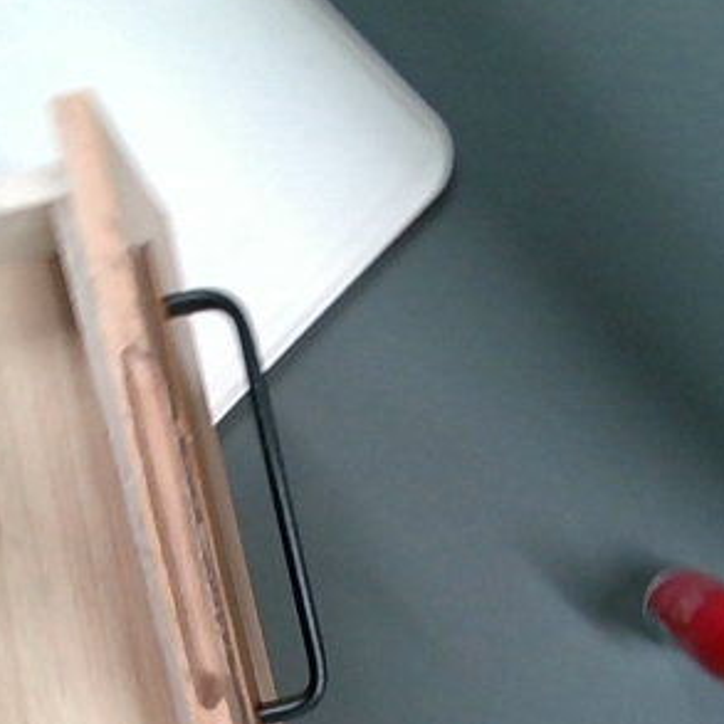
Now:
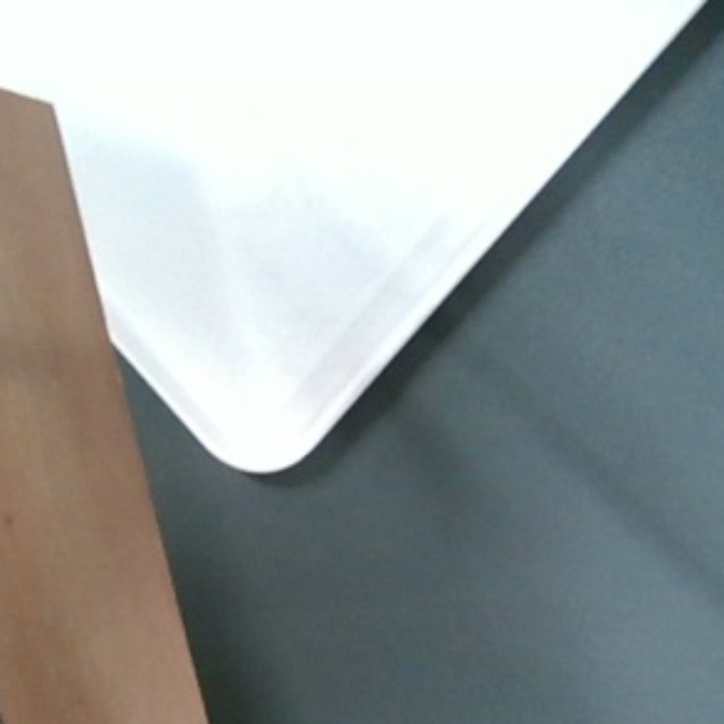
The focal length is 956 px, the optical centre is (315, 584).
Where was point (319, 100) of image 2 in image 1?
[209, 239]
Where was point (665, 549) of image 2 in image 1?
[399, 485]
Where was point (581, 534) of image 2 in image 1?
[356, 479]
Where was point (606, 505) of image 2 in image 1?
[368, 462]
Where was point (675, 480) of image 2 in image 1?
[403, 447]
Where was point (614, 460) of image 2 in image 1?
[371, 438]
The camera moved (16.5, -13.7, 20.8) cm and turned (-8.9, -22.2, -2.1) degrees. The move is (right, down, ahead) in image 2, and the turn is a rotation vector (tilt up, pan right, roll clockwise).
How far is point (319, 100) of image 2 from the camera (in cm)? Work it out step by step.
Match in image 1: (209, 239)
Lens distortion: small
Without the rotation = (209, 239) rotated by (8.9, 22.2, 2.1) degrees = (611, 44)
Shift in x = 611 - 319 = 292 px
Pixels from centre = 611 - 315 = 296 px
Depth = (focal length * move right - pixels from centre * move ahead) / shift = (956 * 16.5 - 296 * 20.8) / 292 = (15774 - 6156.8) / 292 = 9617.2 / 292 = 32.9 cm
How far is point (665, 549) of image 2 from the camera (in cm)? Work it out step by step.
Match in image 1: (399, 485)
Lens distortion: small
Without the rotation = (399, 485) rotated by (8.9, 22.2, 2.1) degrees = (824, 318)
Shift in y = 318 - 549 = -231 px
Pixels from centre = 318 - 584 = -266 px
Depth = (focal length * move down - pixels from centre * move ahead) / shift = (956 * (-13.7) - (-266) * 20.8) / (-231) = (-13097.2 - (-5532.8)) / (-231) = -7564.4 / (-231) = 32.7 cm
